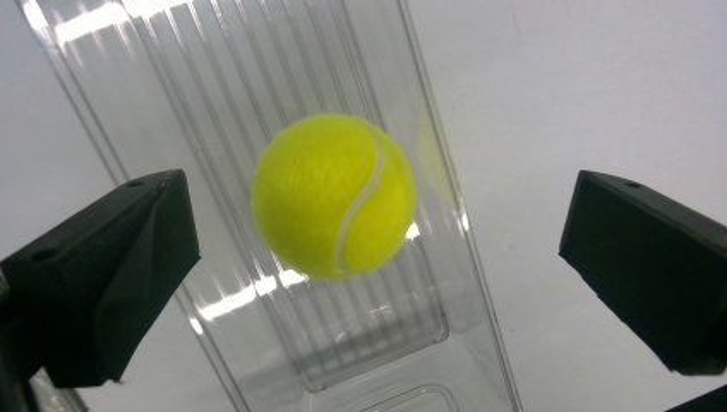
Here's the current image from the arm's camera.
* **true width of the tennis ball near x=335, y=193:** 6.1 cm
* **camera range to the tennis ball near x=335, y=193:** 12.6 cm
